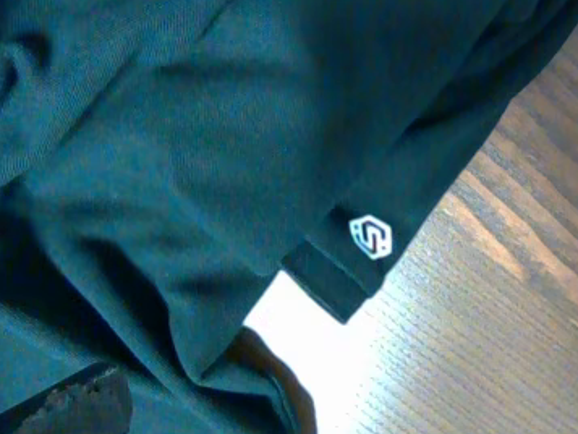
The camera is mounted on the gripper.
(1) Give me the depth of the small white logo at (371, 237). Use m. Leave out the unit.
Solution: 0.20
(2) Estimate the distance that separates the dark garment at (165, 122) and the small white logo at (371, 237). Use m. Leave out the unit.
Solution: 0.09
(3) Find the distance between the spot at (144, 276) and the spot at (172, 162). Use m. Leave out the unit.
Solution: 0.05
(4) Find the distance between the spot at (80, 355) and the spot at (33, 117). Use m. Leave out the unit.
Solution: 0.09
